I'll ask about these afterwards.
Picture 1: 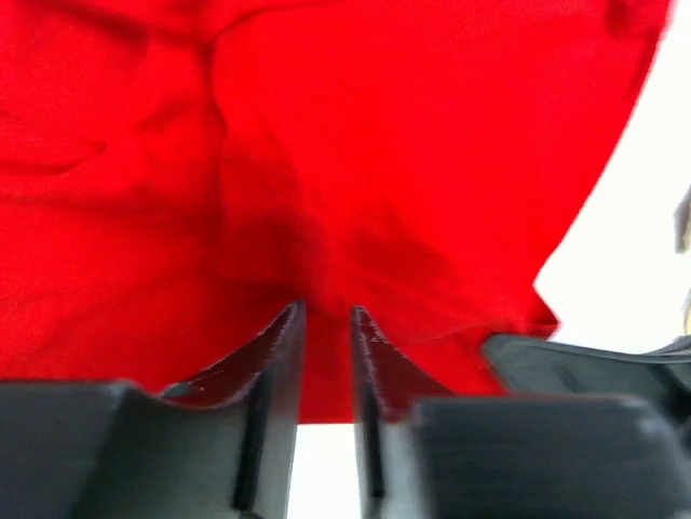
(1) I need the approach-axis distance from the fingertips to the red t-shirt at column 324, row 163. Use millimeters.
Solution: approximately 45 millimeters
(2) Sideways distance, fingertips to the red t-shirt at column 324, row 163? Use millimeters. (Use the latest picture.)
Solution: left 2 millimeters
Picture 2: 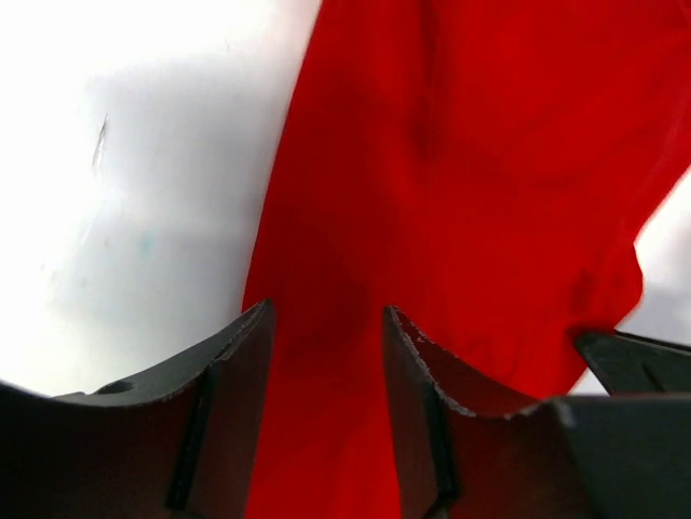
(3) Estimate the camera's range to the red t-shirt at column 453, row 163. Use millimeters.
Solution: approximately 177 millimeters
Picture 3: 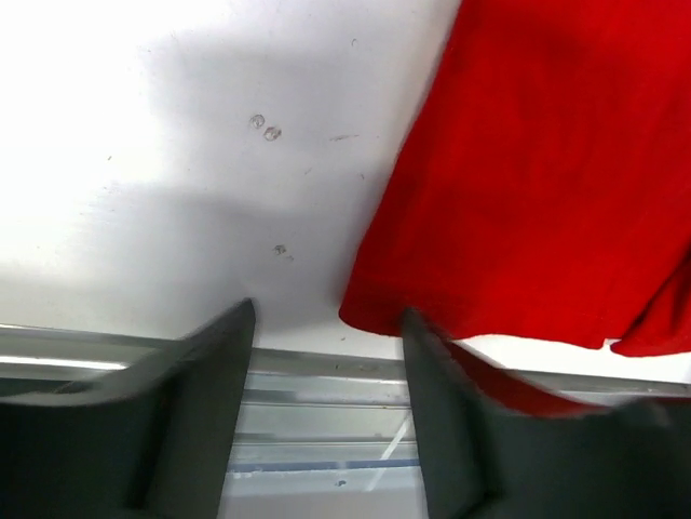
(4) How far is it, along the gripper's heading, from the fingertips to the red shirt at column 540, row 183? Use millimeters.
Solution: approximately 33 millimeters
